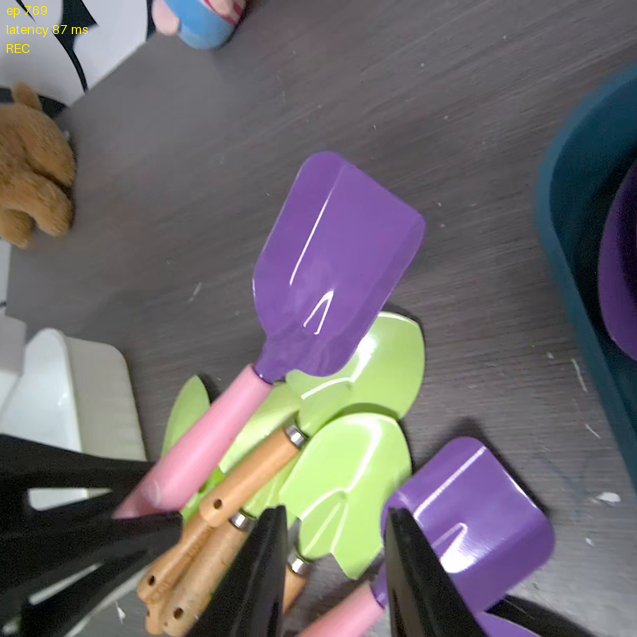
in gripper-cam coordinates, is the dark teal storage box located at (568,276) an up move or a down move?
up

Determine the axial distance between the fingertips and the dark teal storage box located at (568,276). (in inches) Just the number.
2.7

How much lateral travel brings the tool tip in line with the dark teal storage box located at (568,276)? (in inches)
3.4 to the right

